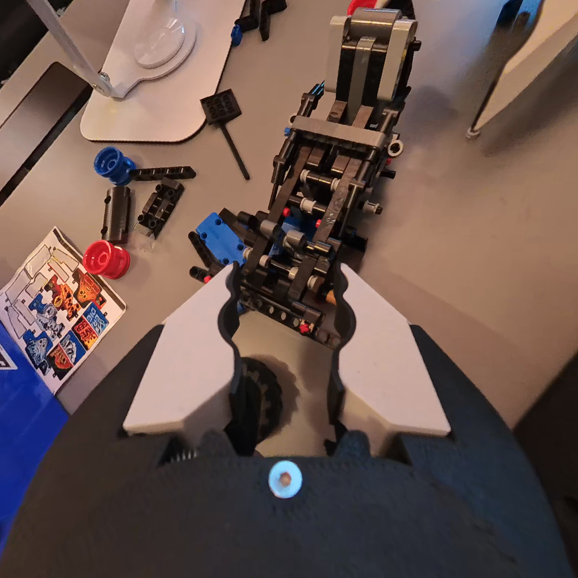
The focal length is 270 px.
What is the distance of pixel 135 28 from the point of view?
1.041 feet

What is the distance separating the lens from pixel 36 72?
36.4cm

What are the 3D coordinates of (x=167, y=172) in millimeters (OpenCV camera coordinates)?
(-112, -107, 247)

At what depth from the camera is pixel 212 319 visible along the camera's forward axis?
0.09 meters

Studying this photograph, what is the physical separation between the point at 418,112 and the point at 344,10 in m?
0.13

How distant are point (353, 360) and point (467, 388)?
29mm

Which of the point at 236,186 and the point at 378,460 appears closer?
the point at 378,460

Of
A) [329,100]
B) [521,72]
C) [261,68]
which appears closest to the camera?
[521,72]

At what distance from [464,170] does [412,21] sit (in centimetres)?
9.6

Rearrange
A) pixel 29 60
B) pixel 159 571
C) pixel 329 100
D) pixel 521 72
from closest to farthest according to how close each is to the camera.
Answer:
1. pixel 159 571
2. pixel 521 72
3. pixel 329 100
4. pixel 29 60

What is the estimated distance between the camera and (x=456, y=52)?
8.16 inches

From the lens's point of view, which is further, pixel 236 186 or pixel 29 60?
pixel 29 60

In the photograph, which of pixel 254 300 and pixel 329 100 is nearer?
pixel 254 300

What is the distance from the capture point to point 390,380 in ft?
0.24

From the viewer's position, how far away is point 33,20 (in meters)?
0.88

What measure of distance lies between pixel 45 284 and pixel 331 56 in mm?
317

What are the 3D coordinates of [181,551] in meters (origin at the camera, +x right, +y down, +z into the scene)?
(-0.017, 0.040, 0.040)

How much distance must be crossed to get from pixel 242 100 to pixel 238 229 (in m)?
0.14

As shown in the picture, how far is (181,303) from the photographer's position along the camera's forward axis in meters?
0.22

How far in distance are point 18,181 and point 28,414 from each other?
11.78 inches

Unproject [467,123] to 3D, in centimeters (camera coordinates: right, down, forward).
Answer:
(12.6, -11.7, 19.3)

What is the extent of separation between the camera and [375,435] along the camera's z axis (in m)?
0.06

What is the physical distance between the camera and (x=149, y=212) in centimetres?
24.6
